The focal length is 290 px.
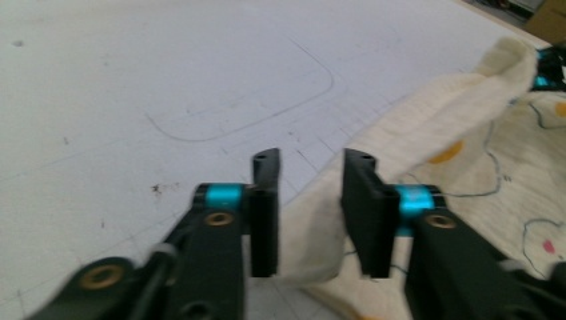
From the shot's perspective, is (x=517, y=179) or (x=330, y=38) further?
(x=330, y=38)

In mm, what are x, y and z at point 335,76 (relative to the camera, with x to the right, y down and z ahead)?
(43, -69, 240)

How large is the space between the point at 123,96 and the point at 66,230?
0.09m

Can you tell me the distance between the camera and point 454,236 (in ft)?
0.21

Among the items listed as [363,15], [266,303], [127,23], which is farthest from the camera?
[363,15]

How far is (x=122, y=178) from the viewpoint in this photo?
145 mm

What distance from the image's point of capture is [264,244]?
7.7cm

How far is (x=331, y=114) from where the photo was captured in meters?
0.21

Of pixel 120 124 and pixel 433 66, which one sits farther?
pixel 433 66

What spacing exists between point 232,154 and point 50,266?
0.10 m

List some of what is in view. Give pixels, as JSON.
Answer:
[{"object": "cloth", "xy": [469, 134]}]

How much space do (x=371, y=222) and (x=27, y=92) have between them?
204mm

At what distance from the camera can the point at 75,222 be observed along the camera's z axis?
0.416 ft

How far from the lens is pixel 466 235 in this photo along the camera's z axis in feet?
0.21

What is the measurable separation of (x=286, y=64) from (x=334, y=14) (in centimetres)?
13.0

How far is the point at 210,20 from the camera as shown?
10.29 inches

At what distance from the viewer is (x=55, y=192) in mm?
133

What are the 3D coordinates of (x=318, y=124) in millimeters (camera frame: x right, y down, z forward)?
(24, -24, 197)
